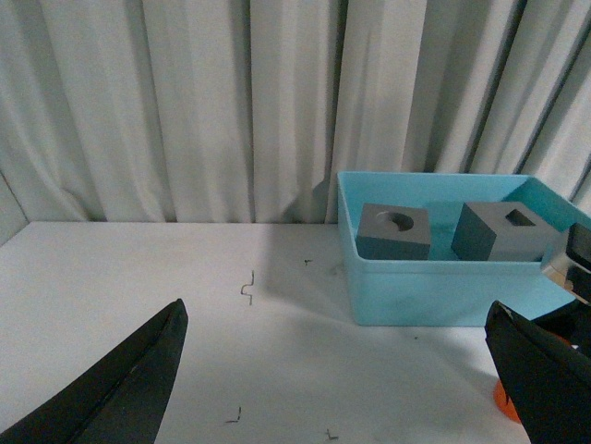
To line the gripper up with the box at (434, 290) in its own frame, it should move 6 inches right and 8 inches down.
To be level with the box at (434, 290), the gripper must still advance 9 inches.
